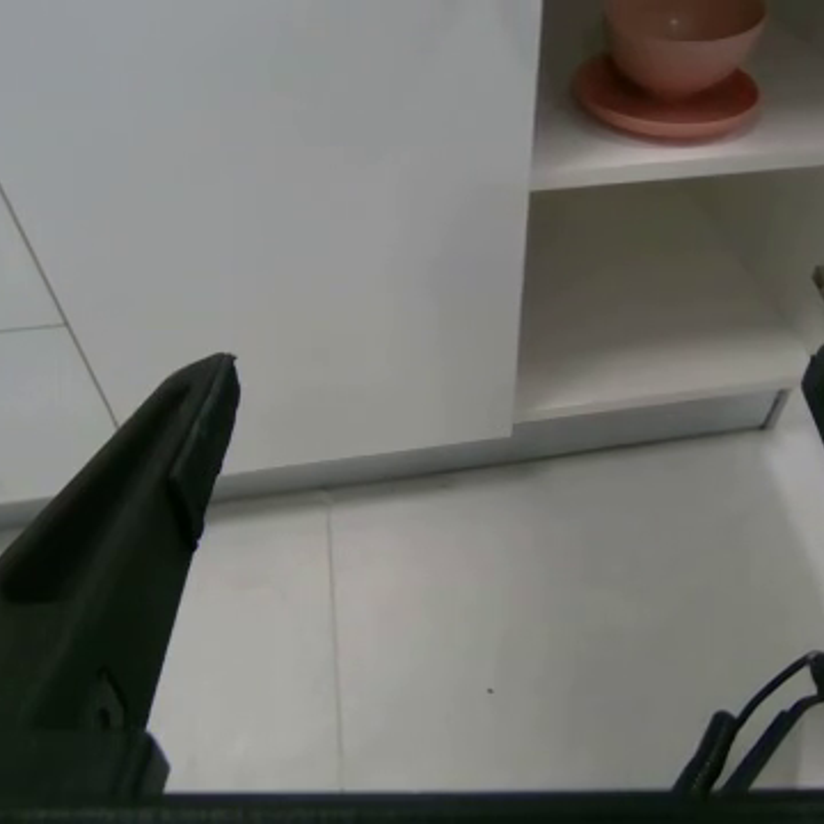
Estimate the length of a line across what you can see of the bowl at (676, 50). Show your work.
Actual span ≈ 12.0 cm
Endpoints: (612, 50), (749, 50)
Span in the image = 749 − 612 = 137 px
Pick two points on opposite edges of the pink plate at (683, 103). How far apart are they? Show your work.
Actual span ≈ 16.5 cm
Endpoints: (575, 91), (756, 112)
Span in the image = √((756 − 575)² + (112 − 91)²) = 182 px
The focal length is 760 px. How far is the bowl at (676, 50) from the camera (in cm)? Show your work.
Depth = focal length × actual span / span in the image = 760 × 12.0 / 137 = 66.6 cm
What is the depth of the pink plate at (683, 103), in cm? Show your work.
Depth = focal length × actual span / span in the image = 760 × 16.5 / 182 = 68.9 cm
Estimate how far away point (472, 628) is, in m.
0.801
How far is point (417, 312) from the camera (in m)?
0.695
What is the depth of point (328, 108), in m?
0.547
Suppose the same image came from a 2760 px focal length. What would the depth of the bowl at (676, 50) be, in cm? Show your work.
Depth = focal length × actual span / span in the image = 2760 × 12.0 / 137 = 241.8 cm
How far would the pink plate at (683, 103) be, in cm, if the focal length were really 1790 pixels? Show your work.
Depth = focal length × actual span / span in the image = 1790 × 16.5 / 182 = 162.3 cm
